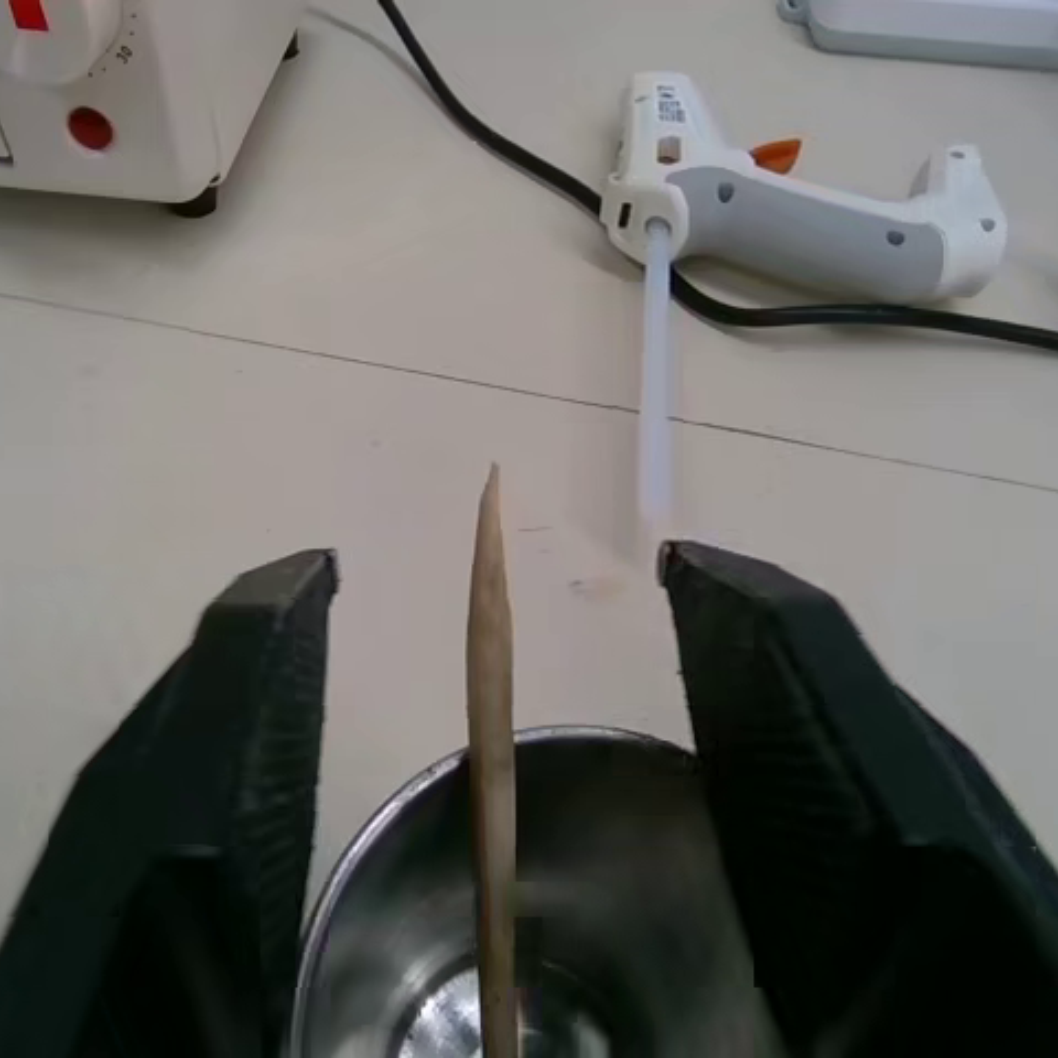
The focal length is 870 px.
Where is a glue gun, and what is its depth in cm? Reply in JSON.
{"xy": [728, 199], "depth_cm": 27.7}
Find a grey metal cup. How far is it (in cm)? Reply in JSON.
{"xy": [591, 979], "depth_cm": 13.0}
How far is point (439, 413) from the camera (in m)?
0.252
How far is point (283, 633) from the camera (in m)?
0.075
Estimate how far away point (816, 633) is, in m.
0.071
